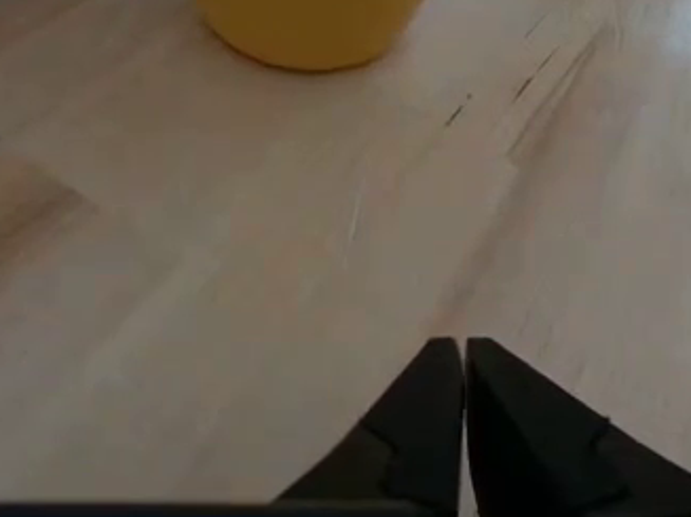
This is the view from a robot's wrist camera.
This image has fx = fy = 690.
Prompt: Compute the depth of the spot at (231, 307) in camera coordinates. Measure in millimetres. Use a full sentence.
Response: The spot at (231, 307) appears at a camera distance of 133 millimeters.

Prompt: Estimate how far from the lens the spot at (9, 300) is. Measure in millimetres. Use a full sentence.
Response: Relative to the camera, the spot at (9, 300) sits at a depth of 129 millimeters.

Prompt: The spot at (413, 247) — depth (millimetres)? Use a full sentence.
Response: The distance between the lens and the spot at (413, 247) is 146 millimeters.

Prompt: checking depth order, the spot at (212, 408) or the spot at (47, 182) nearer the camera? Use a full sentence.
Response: In the comparison between the spot at (212, 408) and the spot at (47, 182), the closer to the camera is the spot at (212, 408).

